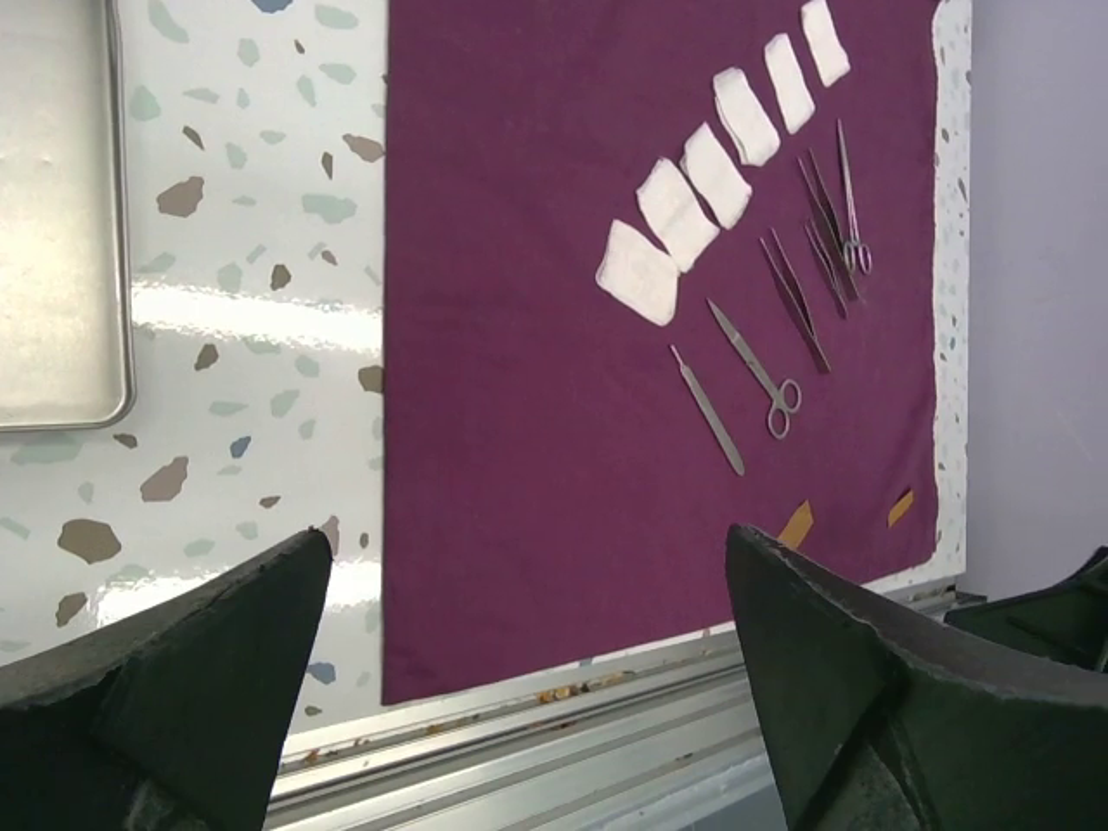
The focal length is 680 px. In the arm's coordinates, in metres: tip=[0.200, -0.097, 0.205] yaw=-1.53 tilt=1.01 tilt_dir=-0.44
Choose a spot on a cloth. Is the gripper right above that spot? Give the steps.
Cloth: at (563, 494)
Going straight down, the gripper lands at: (280, 475)
Offset right in the image ≈ 0.161 m
Offset up in the image ≈ -0.018 m
Image right, in the arm's axes = (cos(yaw), sin(yaw)) = (cos(-1.53), sin(-1.53)) = (0.041, -0.999)
Image up, in the arm's axes = (-sin(yaw), cos(yaw)) = (0.999, 0.041)
Move = offset right · image right + offset up · image up = 0.161 · (0.041, -0.999) + (-0.018) · (0.999, 0.041) = (-0.011, -0.162) m
Goal = tip + move = (0.200, -0.097) + (-0.011, -0.162) = (0.189, -0.259) m
Distance to move = √((-0.011)² + (-0.162)²) = 0.162 m
Lined up (within 0.02 m)? 0.162 ≥ 0.02, so no
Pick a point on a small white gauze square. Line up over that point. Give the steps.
Small white gauze square: at (705, 163)
Going straight down, the gripper lands at: (280, 475)
Offset right in the image ≈ 0.289 m
Offset up in the image ≈ 0.212 m
Image right, in the arm's axes = (cos(yaw), sin(yaw)) = (cos(-1.53), sin(-1.53)) = (0.041, -0.999)
Image up, in the arm's axes = (-sin(yaw), cos(yaw)) = (0.999, 0.041)
Move = offset right · image right + offset up · image up = 0.289 · (0.041, -0.999) + 0.212 · (0.999, 0.041) = (0.224, -0.280) m
Goal = tip + move = (0.200, -0.097) + (0.224, -0.280) = (0.424, -0.377) m
Distance to move = √(0.224² + (-0.280)²) = 0.359 m
Lined up to begin with (within 0.02 m)? 0.359 ≥ 0.02, so no
